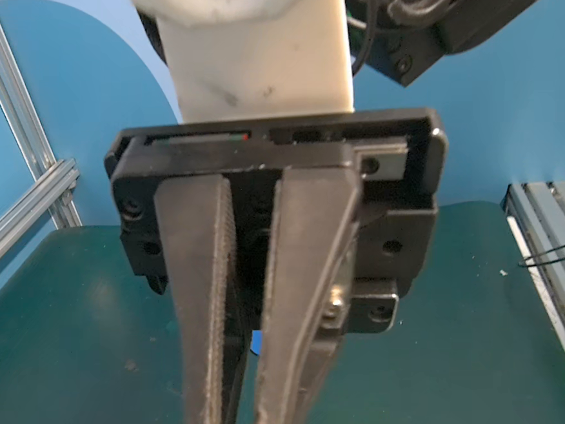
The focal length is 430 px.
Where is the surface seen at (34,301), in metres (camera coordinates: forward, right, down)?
(0.539, -0.340, 0.113)

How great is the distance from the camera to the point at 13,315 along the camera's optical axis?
0.519 m

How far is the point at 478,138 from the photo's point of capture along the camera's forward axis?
61.8cm

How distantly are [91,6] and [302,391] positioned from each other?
608 millimetres

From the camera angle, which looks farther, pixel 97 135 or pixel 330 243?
pixel 97 135

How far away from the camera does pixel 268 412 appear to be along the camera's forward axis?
85mm

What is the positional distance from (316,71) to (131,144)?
5.6 cm

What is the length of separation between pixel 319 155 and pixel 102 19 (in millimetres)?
563

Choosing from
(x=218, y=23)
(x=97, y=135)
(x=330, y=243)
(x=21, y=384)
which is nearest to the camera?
(x=218, y=23)

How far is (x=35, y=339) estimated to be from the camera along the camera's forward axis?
47.6cm

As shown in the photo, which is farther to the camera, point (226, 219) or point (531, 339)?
point (531, 339)

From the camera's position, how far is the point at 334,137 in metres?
0.131

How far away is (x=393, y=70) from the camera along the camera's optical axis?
20.8 cm

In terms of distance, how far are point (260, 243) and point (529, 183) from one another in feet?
2.003

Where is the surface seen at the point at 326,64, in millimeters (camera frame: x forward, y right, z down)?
(119, 10, -33)

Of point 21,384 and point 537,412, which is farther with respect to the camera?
point 21,384

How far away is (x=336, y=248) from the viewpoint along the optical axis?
106mm

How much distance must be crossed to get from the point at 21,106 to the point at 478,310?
2.118 feet

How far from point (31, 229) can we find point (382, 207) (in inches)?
25.90

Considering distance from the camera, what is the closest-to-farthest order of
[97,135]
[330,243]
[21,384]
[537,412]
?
[330,243] → [537,412] → [21,384] → [97,135]

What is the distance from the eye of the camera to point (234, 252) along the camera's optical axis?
117mm

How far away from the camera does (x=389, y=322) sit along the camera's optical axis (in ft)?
0.478

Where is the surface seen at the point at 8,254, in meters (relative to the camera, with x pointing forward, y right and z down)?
(0.583, -0.403, 0.057)
